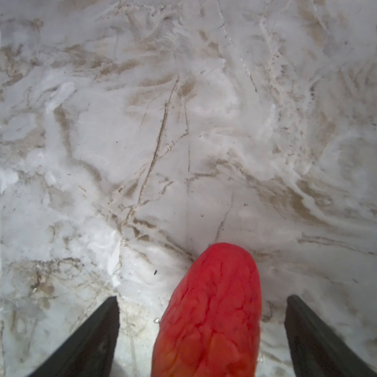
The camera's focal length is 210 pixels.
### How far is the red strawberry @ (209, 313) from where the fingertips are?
approx 0.005 m

